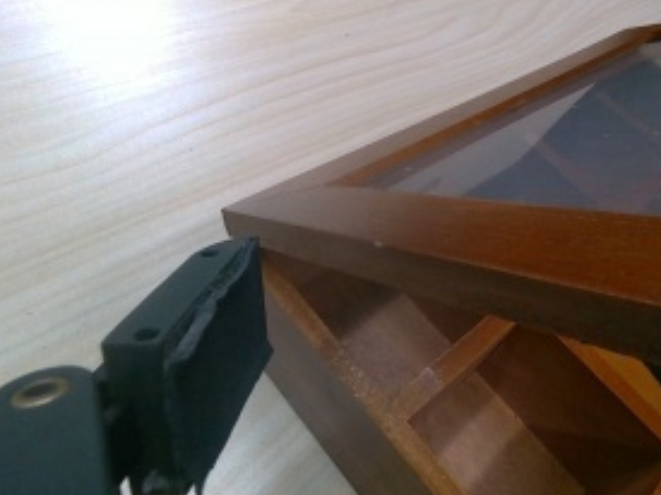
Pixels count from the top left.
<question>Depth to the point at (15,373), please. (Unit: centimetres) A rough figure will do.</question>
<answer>Estimated at 18 centimetres.</answer>
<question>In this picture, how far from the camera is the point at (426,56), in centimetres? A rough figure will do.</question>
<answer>The camera is 32 centimetres from the point at (426,56).</answer>
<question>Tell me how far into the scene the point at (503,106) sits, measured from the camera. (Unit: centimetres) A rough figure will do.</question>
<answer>22 centimetres.</answer>
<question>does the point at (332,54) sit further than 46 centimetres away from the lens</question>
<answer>No.</answer>
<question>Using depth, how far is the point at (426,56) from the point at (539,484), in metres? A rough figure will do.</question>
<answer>About 0.25 metres apart.</answer>
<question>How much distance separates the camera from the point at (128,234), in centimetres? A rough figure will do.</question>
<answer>21 centimetres.</answer>
